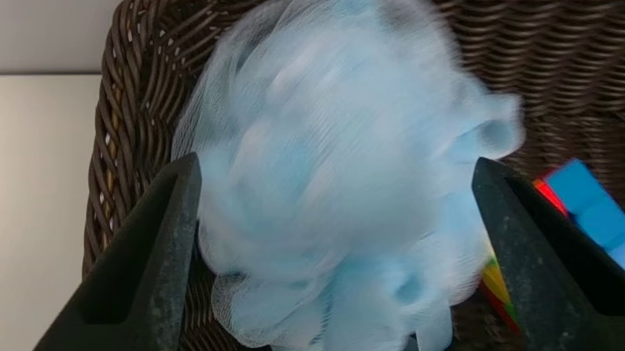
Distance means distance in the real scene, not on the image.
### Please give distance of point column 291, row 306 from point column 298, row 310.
0.3 cm.

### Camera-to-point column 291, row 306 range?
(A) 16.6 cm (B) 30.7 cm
(A)

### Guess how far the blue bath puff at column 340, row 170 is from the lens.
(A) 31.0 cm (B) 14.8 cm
(B)

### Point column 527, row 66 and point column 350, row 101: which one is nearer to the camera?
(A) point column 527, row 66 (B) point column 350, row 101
(B)

